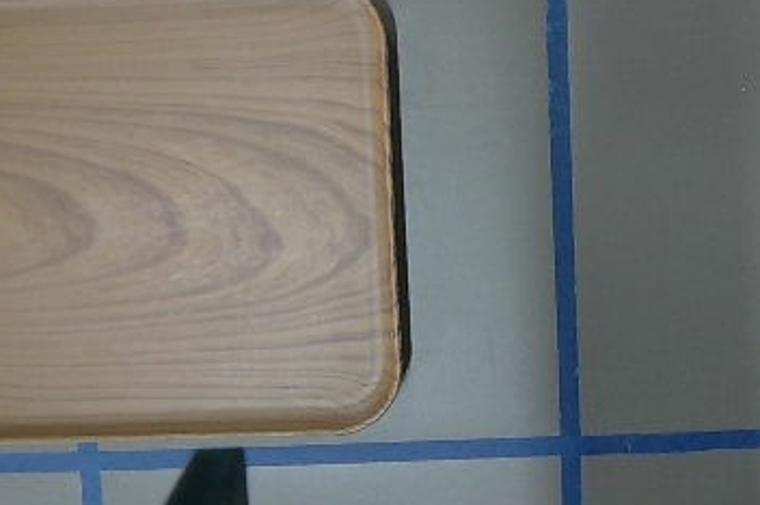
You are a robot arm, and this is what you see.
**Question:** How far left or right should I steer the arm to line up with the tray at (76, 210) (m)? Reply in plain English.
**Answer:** Estimate: 0.207 m left.

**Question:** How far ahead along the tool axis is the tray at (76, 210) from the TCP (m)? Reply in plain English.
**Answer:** About 0.330 m along the axis.

